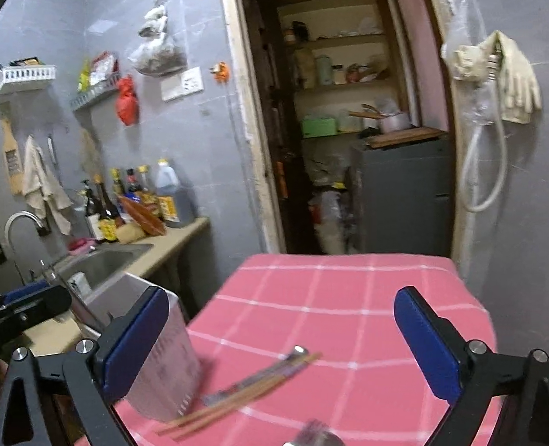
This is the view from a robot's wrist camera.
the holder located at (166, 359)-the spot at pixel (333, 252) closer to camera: holder located at (166, 359)
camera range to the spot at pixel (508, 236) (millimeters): 623
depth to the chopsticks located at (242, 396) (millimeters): 291
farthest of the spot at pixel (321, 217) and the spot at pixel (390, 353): spot at pixel (321, 217)
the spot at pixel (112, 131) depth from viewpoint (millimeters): 968
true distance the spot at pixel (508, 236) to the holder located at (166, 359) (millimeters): 954
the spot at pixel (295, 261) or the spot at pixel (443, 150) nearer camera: spot at pixel (295, 261)
